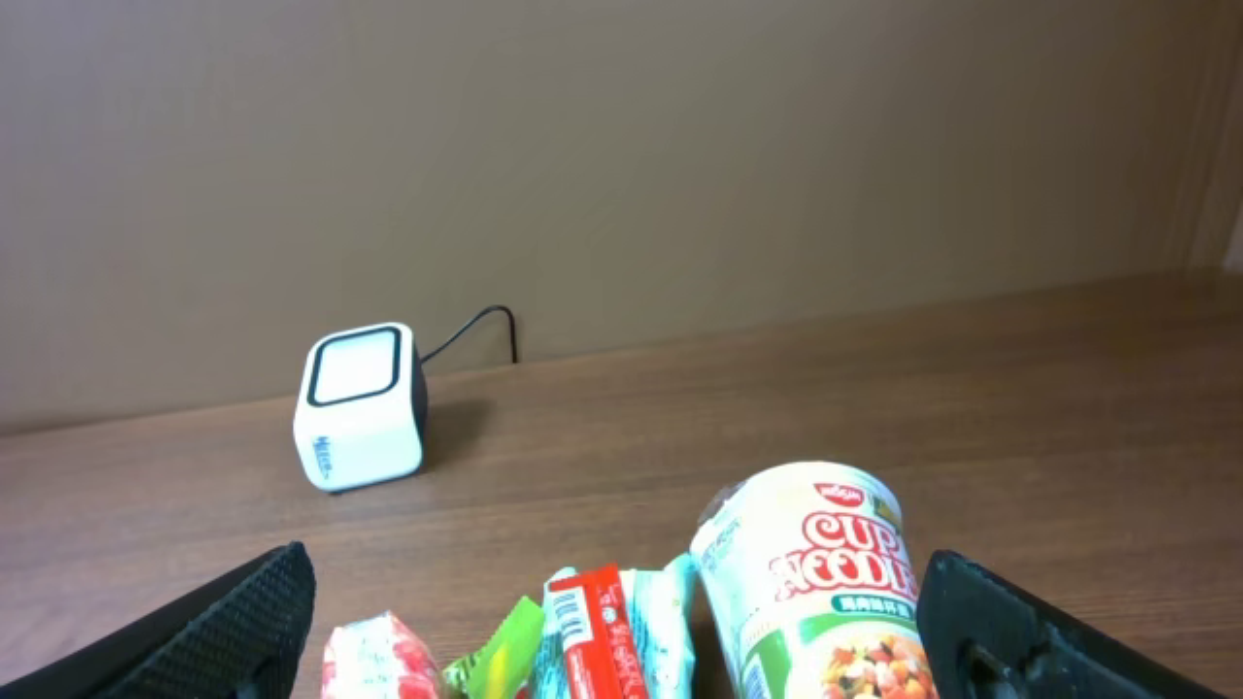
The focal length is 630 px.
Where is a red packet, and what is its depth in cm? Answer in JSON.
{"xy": [589, 599], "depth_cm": 28.6}
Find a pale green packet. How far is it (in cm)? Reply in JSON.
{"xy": [657, 589], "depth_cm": 29.3}
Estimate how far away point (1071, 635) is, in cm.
6.6
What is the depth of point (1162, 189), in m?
0.581
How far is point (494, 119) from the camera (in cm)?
55.4
